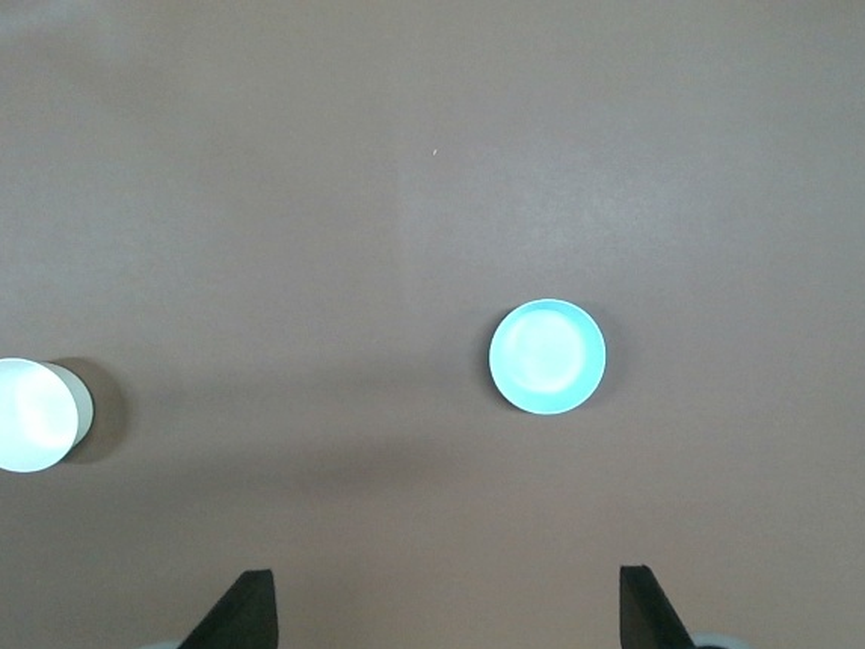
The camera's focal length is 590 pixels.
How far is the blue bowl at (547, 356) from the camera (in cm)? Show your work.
Real size ≈ 12.5 cm
Opposite edges: (488, 356), (606, 356)
Size in the image = 606 − 488 = 118 px
Depth = focal length × real size / size in the image = 590 × 12.5 / 118 = 62.5 cm
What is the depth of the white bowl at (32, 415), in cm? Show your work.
Real size ≈ 11.0 cm
Opposite edges: (47, 362), (47, 468)
Size in the image = 468 − 362 = 106 px
Depth = focal length × real size / size in the image = 590 × 11.0 / 106 = 61.2 cm
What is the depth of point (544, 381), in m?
0.643
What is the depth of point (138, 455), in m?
0.656
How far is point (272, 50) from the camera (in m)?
0.593
